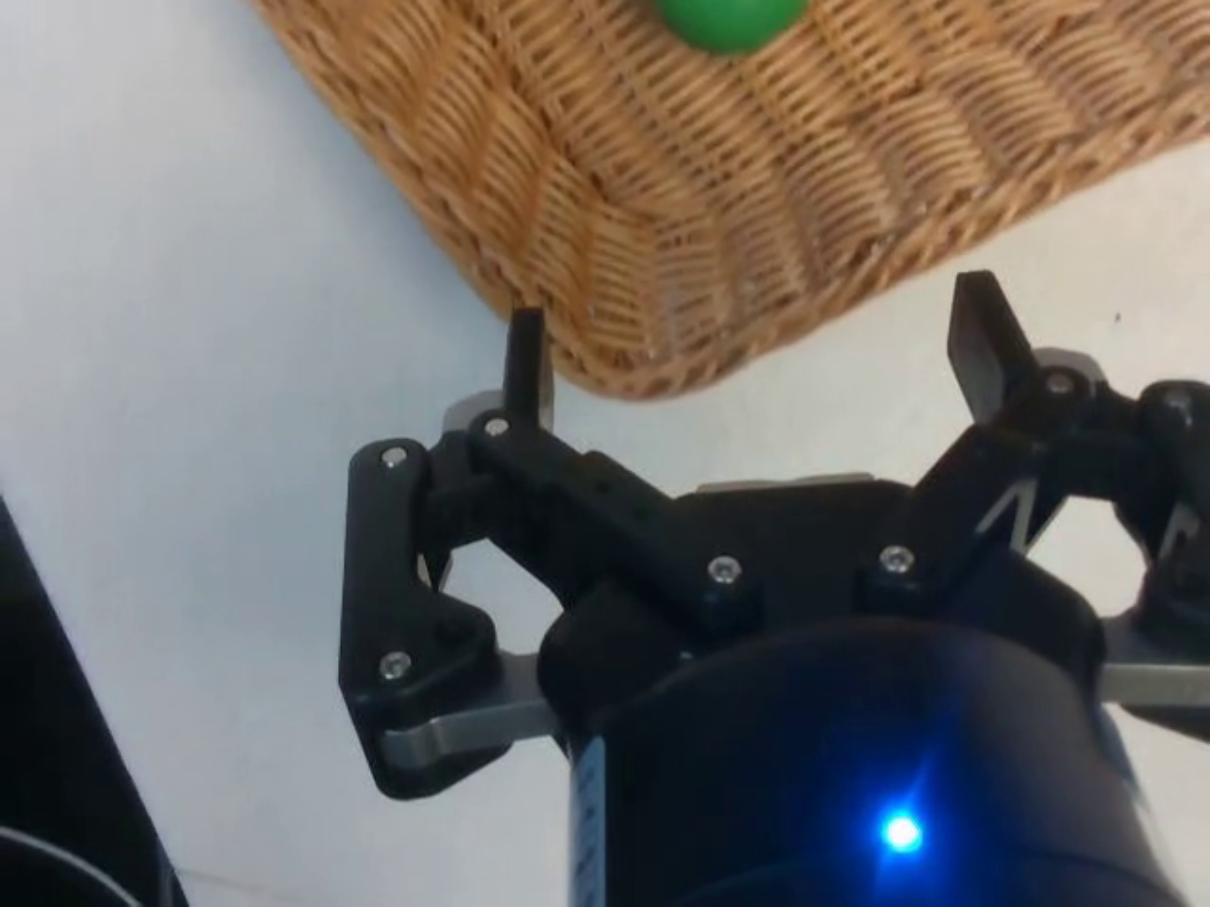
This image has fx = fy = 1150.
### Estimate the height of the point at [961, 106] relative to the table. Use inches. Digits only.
1.3

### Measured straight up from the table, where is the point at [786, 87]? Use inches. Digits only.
0.6

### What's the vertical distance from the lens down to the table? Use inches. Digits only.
14.1

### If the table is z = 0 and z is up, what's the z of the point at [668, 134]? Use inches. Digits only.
0.7

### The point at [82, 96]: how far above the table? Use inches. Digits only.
0.0

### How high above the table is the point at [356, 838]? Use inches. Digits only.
0.0

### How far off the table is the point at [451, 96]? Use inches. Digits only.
1.7

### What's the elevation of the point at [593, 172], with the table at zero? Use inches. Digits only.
0.7

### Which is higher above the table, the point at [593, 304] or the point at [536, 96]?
point at [593, 304]

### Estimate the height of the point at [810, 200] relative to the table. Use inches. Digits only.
1.3

